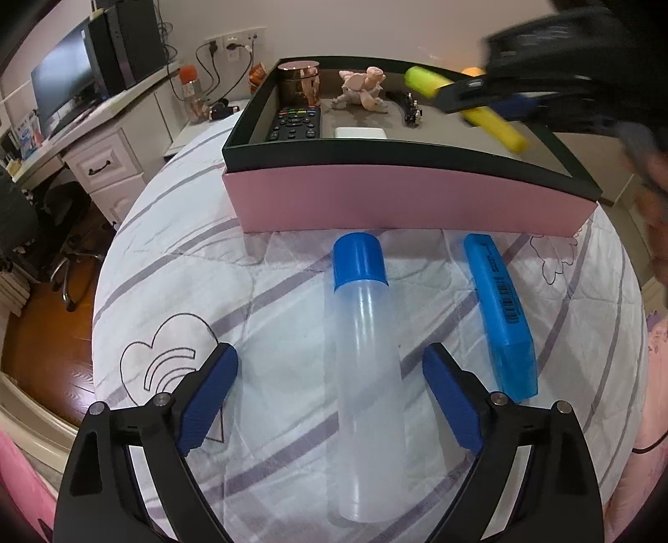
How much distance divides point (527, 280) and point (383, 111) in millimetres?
221

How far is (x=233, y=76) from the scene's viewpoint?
78.7cm

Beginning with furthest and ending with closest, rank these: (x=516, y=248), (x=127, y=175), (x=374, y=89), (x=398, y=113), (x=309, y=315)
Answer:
1. (x=127, y=175)
2. (x=398, y=113)
3. (x=374, y=89)
4. (x=516, y=248)
5. (x=309, y=315)

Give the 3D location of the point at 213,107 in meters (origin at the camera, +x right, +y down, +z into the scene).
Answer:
(-0.457, -0.666, 0.793)

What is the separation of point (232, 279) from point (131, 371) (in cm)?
7.9

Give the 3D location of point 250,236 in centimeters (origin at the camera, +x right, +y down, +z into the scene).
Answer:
(-4.6, -2.3, 14.7)

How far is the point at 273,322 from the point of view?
4.71 inches

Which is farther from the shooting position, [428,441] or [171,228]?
[171,228]

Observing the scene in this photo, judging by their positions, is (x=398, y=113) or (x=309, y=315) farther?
(x=398, y=113)

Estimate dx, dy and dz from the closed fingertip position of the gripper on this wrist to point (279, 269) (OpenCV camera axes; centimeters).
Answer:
(-2.6, -3.8, 0.6)

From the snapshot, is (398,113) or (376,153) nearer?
(376,153)

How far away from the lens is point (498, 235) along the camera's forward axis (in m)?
0.15

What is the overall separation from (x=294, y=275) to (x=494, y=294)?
0.11 metres

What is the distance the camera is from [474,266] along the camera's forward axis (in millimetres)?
133

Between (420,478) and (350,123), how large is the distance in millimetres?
274

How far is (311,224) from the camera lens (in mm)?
147

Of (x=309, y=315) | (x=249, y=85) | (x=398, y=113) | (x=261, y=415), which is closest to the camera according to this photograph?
(x=261, y=415)

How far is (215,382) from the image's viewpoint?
85 mm

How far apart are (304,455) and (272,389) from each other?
33 mm

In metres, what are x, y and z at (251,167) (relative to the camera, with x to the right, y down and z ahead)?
(-0.038, -0.053, 0.115)

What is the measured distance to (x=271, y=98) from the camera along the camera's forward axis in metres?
0.19

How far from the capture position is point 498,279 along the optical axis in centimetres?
12.1

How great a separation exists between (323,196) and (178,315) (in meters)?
0.10

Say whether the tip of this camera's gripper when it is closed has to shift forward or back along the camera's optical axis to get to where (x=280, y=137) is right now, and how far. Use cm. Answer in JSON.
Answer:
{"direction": "forward", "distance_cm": 4.8}

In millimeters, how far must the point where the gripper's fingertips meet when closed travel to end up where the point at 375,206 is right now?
78

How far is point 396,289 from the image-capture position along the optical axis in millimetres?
130

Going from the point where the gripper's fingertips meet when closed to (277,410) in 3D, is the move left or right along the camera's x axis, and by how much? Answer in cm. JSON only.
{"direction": "left", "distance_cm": 2.1}
